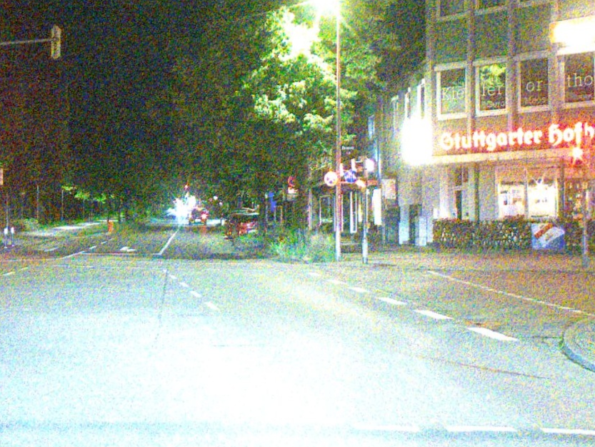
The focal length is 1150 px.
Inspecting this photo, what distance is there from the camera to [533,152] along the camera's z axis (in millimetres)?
38591

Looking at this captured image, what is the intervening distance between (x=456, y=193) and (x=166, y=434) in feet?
130

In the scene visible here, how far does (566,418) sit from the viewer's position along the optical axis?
9.14 meters

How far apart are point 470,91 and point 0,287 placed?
72.8 feet

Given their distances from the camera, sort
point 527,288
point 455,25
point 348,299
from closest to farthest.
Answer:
point 348,299
point 527,288
point 455,25

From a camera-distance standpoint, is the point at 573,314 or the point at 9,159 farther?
the point at 9,159

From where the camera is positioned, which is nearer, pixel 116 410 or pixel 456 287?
pixel 116 410

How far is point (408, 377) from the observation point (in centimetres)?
1105

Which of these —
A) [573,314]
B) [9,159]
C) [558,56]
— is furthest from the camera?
[9,159]

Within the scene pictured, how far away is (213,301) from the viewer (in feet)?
66.3

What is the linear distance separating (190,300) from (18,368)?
31.3 ft

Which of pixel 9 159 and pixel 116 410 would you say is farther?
pixel 9 159

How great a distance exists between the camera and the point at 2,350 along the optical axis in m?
12.4

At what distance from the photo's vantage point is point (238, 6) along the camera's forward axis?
133ft

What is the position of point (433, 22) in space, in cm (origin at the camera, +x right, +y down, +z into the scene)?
(477, -676, 4139)

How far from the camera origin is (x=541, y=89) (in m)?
38.7

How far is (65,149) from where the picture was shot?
69.5 meters

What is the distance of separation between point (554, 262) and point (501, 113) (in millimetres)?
8219

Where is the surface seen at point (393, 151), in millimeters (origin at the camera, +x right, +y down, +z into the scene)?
(4138, -2989, 50974)

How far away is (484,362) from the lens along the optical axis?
41.2 ft

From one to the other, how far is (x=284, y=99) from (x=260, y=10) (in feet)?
16.9

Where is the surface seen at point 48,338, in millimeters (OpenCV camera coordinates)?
(-2991, 1320, 13670)

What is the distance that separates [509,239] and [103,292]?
22.9 meters
